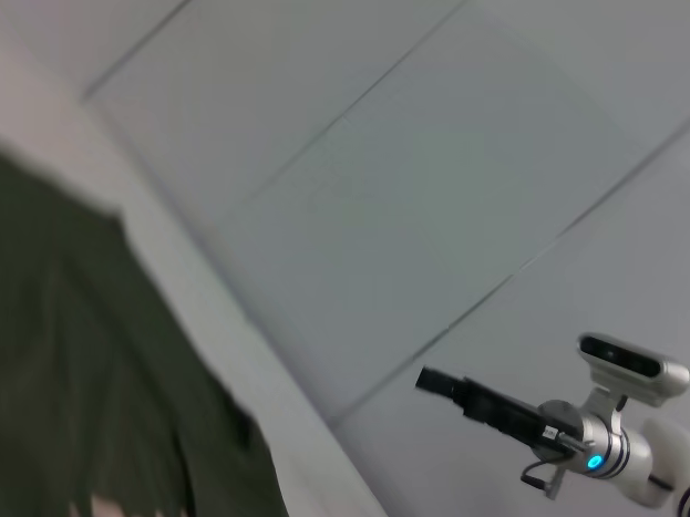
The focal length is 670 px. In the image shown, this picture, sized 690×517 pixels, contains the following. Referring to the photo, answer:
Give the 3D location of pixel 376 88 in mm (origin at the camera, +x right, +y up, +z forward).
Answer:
(49, 273, 1082)

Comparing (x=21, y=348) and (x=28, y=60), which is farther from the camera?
(x=28, y=60)

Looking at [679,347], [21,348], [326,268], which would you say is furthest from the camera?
[326,268]

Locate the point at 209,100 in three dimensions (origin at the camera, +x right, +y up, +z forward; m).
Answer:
(-0.233, 0.274, 1.165)

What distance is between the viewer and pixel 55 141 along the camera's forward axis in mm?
773

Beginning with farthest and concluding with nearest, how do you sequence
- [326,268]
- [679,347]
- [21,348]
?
[326,268] → [679,347] → [21,348]

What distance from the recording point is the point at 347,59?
1107 mm

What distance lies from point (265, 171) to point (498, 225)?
387mm

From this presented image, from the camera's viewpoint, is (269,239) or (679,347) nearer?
(679,347)

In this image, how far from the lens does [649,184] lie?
929 mm

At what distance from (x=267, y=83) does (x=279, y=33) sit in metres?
0.091

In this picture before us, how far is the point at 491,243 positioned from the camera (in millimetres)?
971

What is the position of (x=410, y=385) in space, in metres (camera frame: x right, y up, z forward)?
(0.092, -0.181, 0.956)

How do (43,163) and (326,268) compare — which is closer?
(43,163)

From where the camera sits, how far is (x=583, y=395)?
89.4cm

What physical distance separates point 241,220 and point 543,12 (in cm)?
56.2

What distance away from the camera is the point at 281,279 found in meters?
1.051

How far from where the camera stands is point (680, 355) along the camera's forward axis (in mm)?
877

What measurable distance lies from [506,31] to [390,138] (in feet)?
0.775

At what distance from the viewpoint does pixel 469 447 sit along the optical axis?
917 millimetres

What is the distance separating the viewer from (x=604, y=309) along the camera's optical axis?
911mm

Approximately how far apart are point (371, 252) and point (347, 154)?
16.9 cm

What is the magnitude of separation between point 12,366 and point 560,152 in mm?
797
